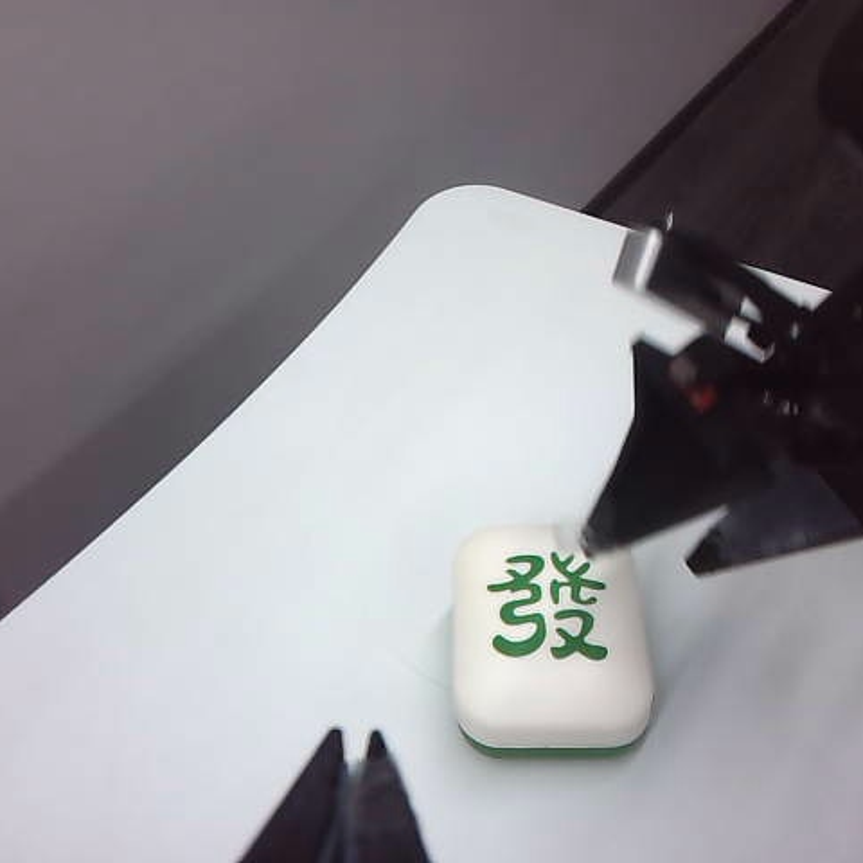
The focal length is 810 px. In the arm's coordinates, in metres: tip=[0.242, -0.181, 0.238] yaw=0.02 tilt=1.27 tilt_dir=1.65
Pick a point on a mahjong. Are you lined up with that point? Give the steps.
Mahjong: pixel (545, 637)
Spot straight below the gripper: below the image
Gap right in the image ≈ 0.019 m
Gap up in the image ≈ 0.142 m
Image right, in the arm's axes = (cos(yaw), sin(yaw)) = (cos(0.02), sin(0.02)) = (1.000, 0.020)
Image up, in the arm's axes = (-sin(yaw), cos(yaw)) = (-0.020, 1.000)
Move = gap right * image right + gap up * image up = 0.019 * (1.000, 0.020) + 0.142 * (-0.020, 1.000) = (0.016, 0.142) m
New position = tip + move = (0.242, -0.181) + (0.016, 0.142) = (0.258, -0.039) m
Length of the move = sqrt(0.016^2 + 0.142^2) = 0.143 m
Lined up (within 0.02 m)? 0.143 >= 0.02, so no
